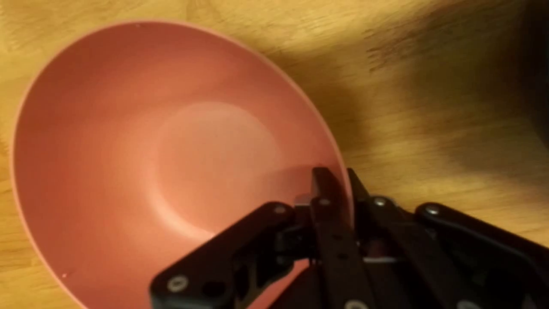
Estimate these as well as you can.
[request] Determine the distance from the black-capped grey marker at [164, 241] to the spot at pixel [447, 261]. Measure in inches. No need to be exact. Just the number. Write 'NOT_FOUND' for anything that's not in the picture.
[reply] NOT_FOUND
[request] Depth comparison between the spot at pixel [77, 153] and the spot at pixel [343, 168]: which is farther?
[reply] spot at pixel [77, 153]
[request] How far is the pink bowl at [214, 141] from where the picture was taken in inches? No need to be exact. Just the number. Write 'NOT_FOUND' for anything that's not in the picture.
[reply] 8
